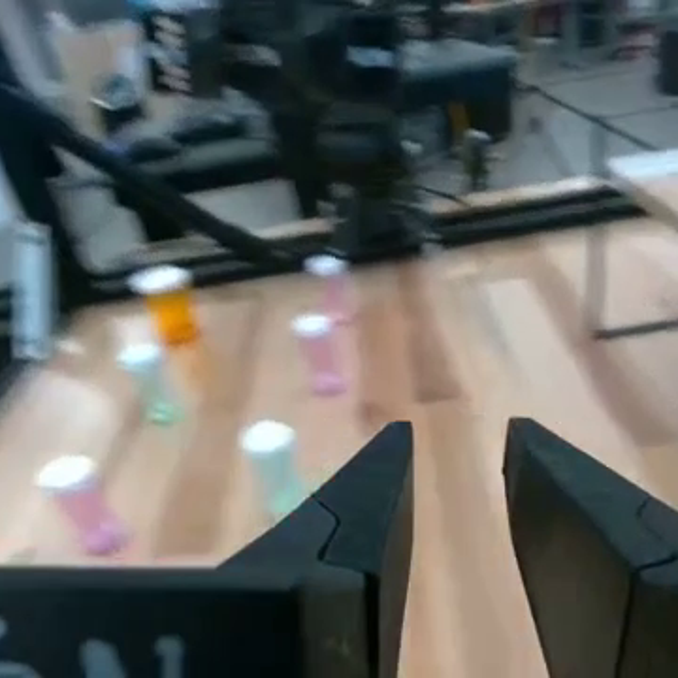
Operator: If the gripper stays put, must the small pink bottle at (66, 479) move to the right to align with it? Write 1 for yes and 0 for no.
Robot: 1
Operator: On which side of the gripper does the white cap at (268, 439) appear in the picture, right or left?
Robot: left
